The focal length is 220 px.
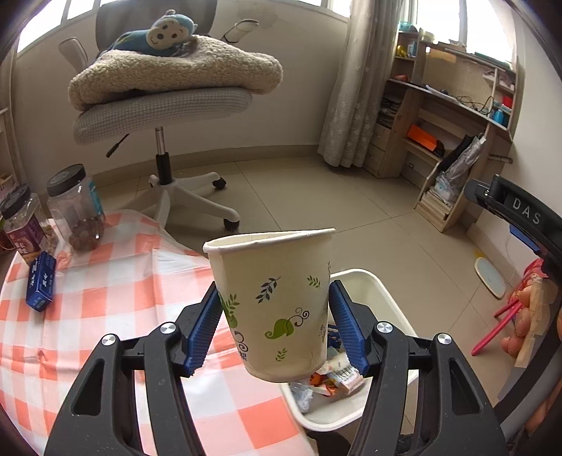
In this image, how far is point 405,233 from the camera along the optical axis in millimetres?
937

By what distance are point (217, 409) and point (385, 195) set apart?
1.340m

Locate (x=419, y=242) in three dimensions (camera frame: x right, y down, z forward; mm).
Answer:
(698, 50, 894)

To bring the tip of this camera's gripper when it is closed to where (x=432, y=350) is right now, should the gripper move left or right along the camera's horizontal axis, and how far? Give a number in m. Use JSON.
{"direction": "right", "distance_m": 0.061}

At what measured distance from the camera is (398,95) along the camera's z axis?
3.501 feet

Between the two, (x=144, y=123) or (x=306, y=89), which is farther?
(x=306, y=89)

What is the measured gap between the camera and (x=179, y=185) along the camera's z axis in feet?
2.405

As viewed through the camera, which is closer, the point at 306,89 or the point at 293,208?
the point at 293,208

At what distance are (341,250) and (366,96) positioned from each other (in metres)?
0.928

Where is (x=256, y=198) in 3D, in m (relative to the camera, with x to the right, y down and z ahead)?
(-0.095, -0.158, 0.999)

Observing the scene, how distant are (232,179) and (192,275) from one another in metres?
0.869

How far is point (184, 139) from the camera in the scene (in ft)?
3.537

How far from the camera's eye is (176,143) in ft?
3.516

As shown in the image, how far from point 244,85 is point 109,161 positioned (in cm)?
99.5

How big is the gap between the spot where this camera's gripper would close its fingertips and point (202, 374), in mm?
188

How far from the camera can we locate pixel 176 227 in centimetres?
78.2

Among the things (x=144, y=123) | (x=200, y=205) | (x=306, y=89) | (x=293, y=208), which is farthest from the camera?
(x=306, y=89)

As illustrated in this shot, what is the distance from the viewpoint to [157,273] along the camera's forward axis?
309 mm

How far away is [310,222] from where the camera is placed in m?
0.907

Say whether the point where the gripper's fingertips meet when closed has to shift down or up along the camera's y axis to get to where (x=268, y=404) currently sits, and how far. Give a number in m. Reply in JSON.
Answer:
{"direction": "down", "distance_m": 0.169}

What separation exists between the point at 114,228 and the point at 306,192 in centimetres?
89.7

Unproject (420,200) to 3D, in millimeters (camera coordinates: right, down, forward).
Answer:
(866, -194, 1085)

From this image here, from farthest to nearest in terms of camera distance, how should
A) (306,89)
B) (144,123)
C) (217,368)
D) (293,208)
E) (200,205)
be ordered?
(306,89) → (293,208) → (200,205) → (144,123) → (217,368)

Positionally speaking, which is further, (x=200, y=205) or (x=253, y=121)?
(x=253, y=121)

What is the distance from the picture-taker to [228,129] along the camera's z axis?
115.4 cm

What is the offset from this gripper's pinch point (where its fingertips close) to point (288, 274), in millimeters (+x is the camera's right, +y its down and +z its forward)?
(5, -17, -40)

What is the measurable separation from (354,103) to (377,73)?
27.7 cm
